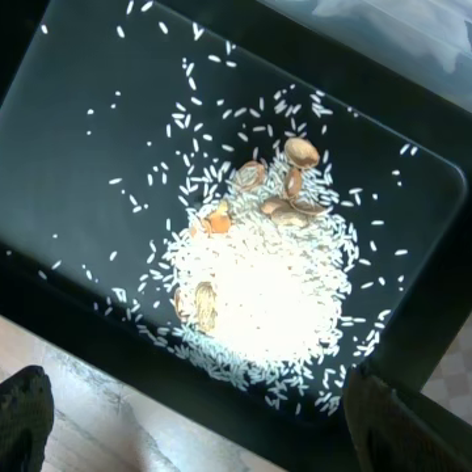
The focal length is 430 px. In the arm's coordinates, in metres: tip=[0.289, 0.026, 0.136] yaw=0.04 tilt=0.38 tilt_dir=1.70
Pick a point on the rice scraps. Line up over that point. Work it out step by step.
Rice scraps: pixel (264, 295)
Going straight down, the gripper lands at: (201, 277)
Gap right in the image ≈ 0.035 m
Gap up in the image ≈ -0.009 m
Image right, in the arm's axes = (cos(yaw), sin(yaw)) = (cos(0.04), sin(0.04)) = (0.999, 0.040)
Image up, in the arm's axes = (-sin(yaw), cos(yaw)) = (-0.040, 0.999)
Move = gap right * image right + gap up * image up = 0.035 * (0.999, 0.040) + (-0.009) * (-0.040, 0.999) = (0.035, -0.008) m
New position = tip + move = (0.289, 0.026) + (0.035, -0.008) = (0.324, 0.018) m
Distance to move = sqrt(0.035^2 + (-0.008)^2) = 0.036 m
Lined up already (within 0.02 m)? 0.036 >= 0.02, so no
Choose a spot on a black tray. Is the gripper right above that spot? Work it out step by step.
Black tray: pixel (8, 156)
Going straight down, the gripper lands at: (201, 277)
Gap right in the image ≈ -0.110 m
Gap up in the image ≈ 0.067 m
Image right, in the arm's axes = (cos(yaw), sin(yaw)) = (cos(0.04), sin(0.04)) = (0.999, 0.040)
Image up, in the arm's axes = (-sin(yaw), cos(yaw)) = (-0.040, 0.999)
Move = gap right * image right + gap up * image up = -0.110 * (0.999, 0.040) + 0.067 * (-0.040, 0.999) = (-0.113, 0.063) m
New position = tip + move = (0.289, 0.026) + (-0.113, 0.063) = (0.176, 0.089) m
Distance to move = sqrt((-0.113)^2 + 0.063^2) = 0.129 m
Lined up (within 0.02 m)? 0.129 >= 0.02, so no
